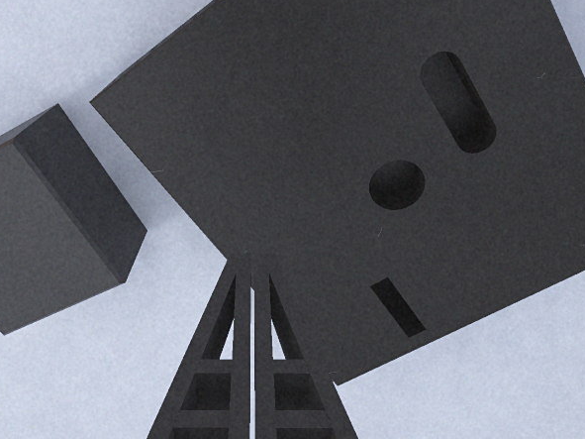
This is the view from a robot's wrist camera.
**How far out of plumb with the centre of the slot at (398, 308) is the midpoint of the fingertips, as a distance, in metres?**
0.056 meters

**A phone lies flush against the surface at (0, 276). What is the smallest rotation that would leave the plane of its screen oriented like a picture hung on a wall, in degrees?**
90 degrees

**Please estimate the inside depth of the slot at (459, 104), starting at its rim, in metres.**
0.013 meters

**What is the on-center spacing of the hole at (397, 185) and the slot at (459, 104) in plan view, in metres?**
0.025 meters

